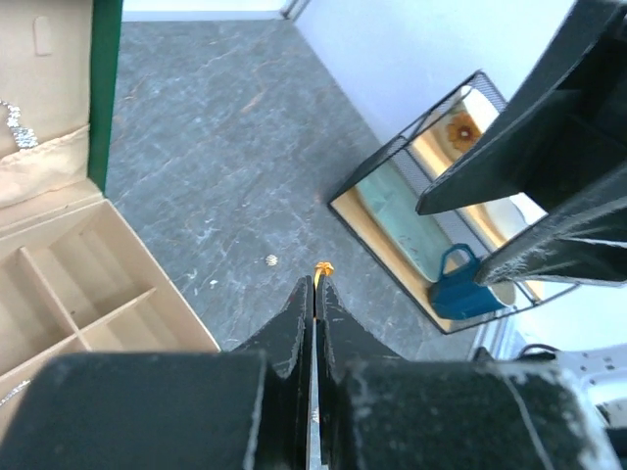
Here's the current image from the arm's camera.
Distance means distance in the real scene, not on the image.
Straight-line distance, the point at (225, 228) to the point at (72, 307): 183 mm.
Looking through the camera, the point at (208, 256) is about 431 mm away.
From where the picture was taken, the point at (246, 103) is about 581 mm away.
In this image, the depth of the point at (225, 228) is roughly 461 mm.
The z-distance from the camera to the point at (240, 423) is 31 mm.
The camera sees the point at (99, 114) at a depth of 277 mm.
